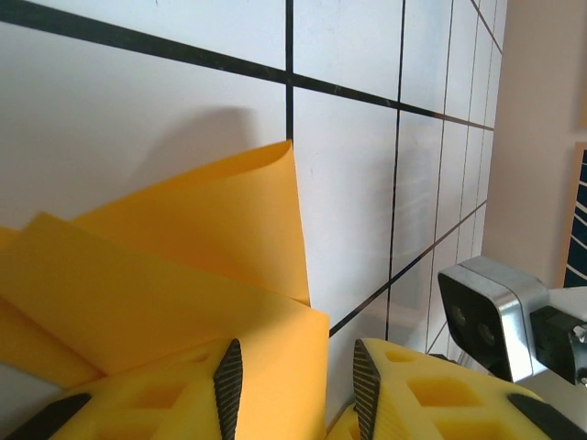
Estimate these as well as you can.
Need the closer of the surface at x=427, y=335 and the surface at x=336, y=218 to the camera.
surface at x=336, y=218
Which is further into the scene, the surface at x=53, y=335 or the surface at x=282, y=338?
surface at x=282, y=338
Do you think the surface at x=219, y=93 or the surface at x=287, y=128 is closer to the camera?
surface at x=219, y=93
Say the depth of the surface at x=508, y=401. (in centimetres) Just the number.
6.1
